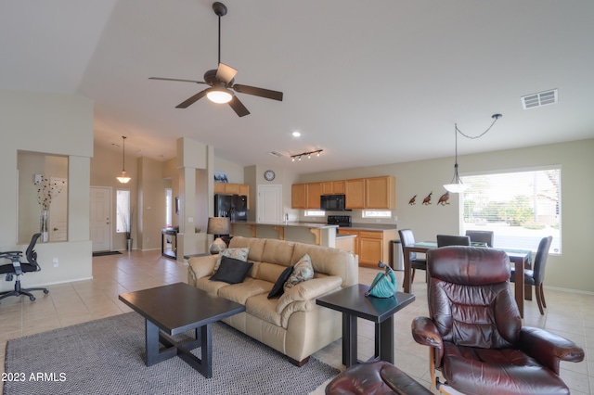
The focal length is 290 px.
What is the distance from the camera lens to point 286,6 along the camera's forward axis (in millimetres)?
2684

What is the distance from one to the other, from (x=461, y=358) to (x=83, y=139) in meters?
6.48

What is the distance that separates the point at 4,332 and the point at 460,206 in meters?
7.03

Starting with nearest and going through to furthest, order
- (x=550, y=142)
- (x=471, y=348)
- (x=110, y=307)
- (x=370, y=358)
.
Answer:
(x=471, y=348) → (x=370, y=358) → (x=110, y=307) → (x=550, y=142)

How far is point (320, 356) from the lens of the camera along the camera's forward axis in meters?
2.63

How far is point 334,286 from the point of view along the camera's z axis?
2.76 meters

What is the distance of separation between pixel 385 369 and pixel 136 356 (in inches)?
89.5

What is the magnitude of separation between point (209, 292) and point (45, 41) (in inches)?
144

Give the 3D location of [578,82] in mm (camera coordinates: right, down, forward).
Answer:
(3001, -1231, 3084)

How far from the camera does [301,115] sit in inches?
193

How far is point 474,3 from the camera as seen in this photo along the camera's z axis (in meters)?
2.37

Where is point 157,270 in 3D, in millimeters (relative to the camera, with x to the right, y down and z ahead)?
(-3003, 1566, 6223)

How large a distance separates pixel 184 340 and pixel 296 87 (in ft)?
11.2

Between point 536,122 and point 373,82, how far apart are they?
8.08 ft

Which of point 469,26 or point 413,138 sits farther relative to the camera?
point 413,138

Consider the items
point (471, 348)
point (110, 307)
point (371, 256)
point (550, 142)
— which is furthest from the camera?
point (371, 256)

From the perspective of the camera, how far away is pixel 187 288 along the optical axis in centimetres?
308

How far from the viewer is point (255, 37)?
3.17 metres

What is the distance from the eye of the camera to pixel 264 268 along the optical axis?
362 centimetres

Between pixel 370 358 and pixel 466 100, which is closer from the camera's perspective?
pixel 370 358

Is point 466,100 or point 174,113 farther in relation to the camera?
point 174,113

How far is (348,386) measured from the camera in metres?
1.49

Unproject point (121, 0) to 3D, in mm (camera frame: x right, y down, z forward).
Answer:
(-1778, -1994, 2926)
